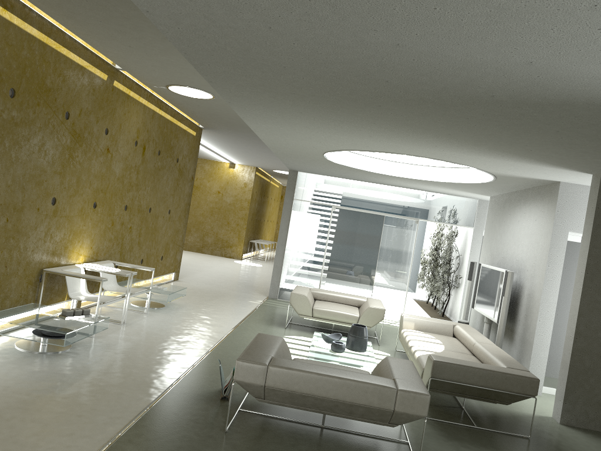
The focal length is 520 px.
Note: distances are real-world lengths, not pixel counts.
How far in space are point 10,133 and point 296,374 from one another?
3632 millimetres

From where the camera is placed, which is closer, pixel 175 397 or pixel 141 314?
pixel 175 397

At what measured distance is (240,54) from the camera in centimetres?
342

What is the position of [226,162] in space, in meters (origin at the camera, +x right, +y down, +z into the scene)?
(-2.57, -2.20, 18.19)

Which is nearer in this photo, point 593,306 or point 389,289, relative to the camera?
point 593,306

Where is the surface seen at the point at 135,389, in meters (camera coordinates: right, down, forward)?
(-1.44, 1.43, 4.56)

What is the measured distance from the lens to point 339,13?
2.50m

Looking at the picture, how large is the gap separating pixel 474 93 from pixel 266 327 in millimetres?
5352

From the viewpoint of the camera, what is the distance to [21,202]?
5.41m

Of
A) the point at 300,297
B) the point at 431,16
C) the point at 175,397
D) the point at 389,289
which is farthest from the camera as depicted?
the point at 389,289

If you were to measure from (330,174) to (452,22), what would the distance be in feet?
26.2

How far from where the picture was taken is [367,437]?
170 inches

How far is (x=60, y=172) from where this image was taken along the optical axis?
6035 mm

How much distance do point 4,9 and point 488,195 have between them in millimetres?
7999

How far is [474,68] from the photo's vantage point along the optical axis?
2.96 meters

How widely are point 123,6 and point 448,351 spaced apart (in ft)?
16.6

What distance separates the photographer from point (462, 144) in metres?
5.19

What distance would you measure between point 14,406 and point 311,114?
343cm

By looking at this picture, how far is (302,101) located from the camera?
449 centimetres

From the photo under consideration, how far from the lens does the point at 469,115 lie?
404cm

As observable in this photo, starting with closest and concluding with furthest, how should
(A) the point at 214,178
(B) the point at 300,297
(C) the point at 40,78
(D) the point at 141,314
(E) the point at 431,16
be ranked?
1. (E) the point at 431,16
2. (C) the point at 40,78
3. (D) the point at 141,314
4. (B) the point at 300,297
5. (A) the point at 214,178

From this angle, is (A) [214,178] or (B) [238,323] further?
(A) [214,178]

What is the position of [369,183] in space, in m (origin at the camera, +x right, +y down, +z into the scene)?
(1.42, -0.86, 10.69)
